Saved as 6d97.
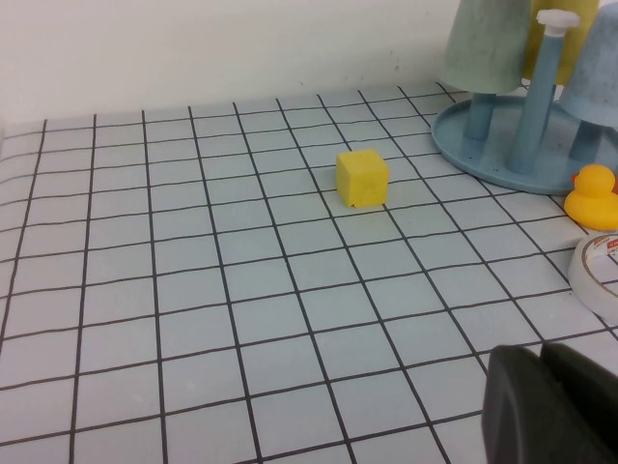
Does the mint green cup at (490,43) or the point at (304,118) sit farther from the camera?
the point at (304,118)
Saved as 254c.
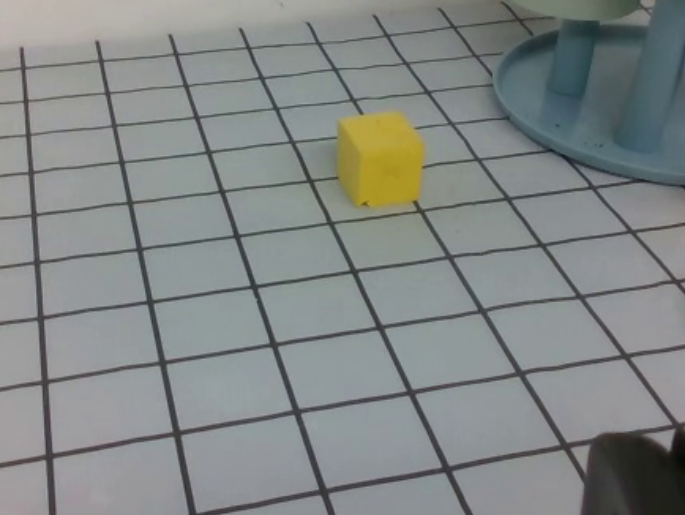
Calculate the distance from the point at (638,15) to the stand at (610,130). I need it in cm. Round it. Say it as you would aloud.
fifteen centimetres
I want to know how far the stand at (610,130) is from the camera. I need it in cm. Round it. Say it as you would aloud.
fifty-six centimetres
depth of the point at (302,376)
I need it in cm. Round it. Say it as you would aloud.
forty centimetres
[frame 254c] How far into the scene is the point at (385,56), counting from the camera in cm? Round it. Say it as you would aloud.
sixty-four centimetres
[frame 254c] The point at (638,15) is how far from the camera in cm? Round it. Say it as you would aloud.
sixty-eight centimetres
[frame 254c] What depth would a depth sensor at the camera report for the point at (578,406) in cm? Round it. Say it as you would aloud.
thirty-nine centimetres
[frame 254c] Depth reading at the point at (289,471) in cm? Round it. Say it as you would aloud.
thirty-six centimetres
